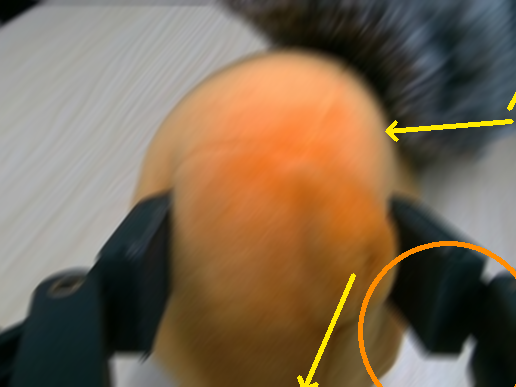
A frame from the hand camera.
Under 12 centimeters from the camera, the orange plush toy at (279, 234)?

Yes.

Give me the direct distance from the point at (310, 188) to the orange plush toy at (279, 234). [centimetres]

Approx. 1.2 centimeters.

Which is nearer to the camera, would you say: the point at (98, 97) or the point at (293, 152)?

The point at (293, 152).

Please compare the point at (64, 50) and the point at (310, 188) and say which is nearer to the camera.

The point at (310, 188).

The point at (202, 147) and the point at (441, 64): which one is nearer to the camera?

The point at (202, 147).

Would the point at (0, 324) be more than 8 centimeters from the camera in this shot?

Yes.

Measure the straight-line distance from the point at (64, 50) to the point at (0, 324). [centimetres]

Approx. 32.9 centimeters.

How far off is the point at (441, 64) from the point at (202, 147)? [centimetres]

Approx. 8.9 centimeters.

